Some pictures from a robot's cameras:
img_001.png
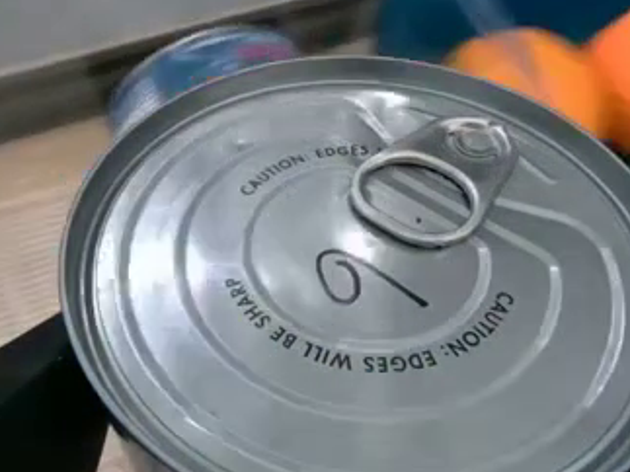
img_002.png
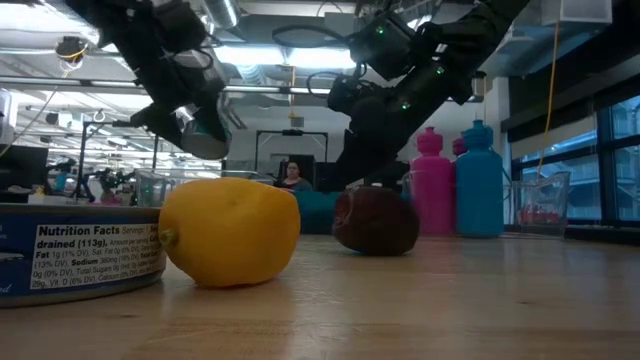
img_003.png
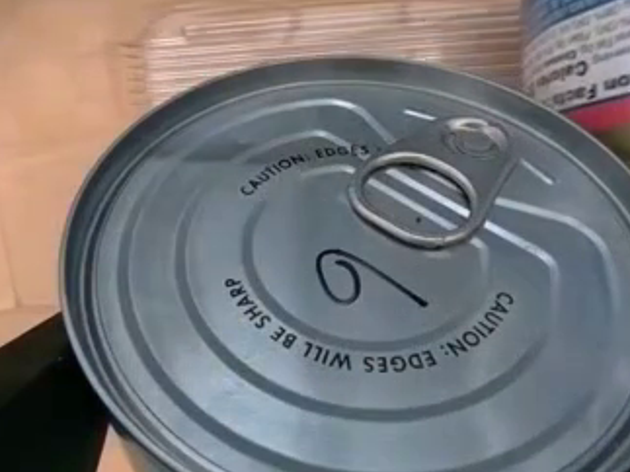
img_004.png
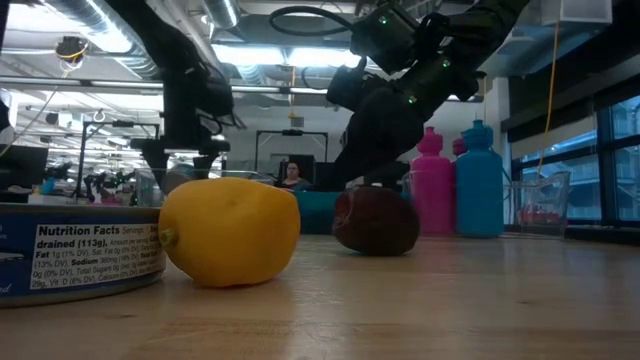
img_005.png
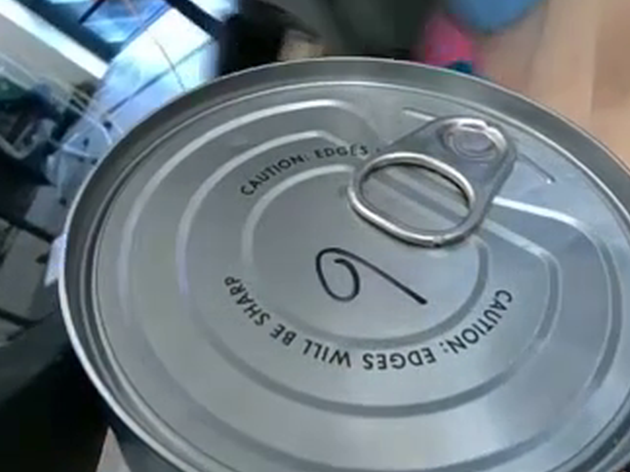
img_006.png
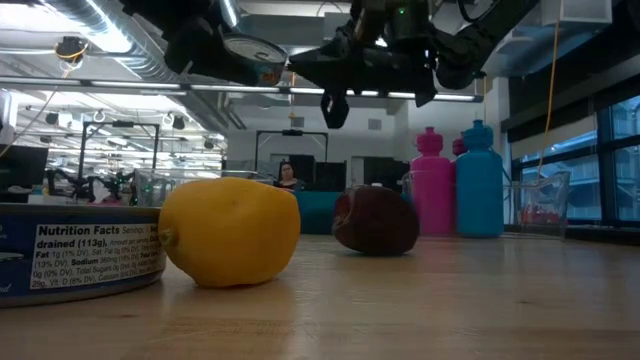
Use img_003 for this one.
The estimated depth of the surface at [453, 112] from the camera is 3.7 in.
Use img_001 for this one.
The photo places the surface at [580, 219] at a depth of 3.5 in.
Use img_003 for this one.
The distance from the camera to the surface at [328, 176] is 3.4 in.
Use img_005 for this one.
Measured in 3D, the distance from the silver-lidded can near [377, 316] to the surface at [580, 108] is 14.3 in.
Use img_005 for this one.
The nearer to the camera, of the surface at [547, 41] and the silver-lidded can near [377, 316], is the silver-lidded can near [377, 316].
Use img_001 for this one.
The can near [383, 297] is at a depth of 3.1 in.
